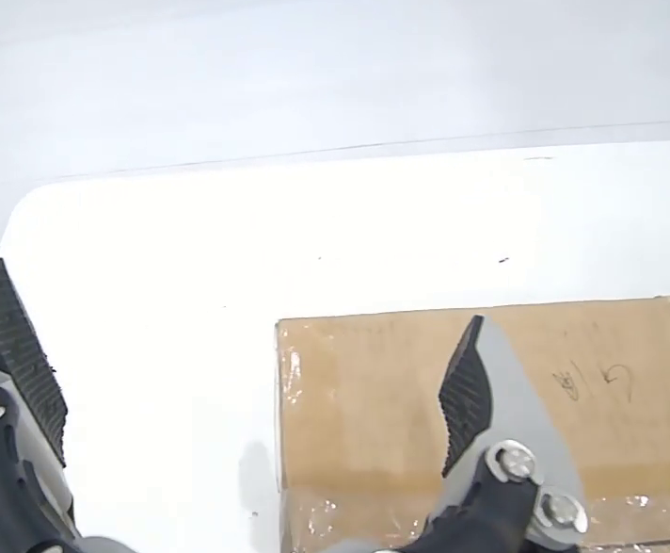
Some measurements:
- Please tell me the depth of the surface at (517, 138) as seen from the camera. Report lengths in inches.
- 55.7 in.
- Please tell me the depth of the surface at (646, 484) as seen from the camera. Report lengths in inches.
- 9.1 in.
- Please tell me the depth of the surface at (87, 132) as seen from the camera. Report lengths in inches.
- 55.4 in.
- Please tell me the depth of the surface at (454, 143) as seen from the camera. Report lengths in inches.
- 55.1 in.
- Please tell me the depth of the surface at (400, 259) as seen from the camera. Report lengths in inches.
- 19.0 in.
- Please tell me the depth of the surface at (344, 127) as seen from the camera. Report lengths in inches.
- 56.6 in.
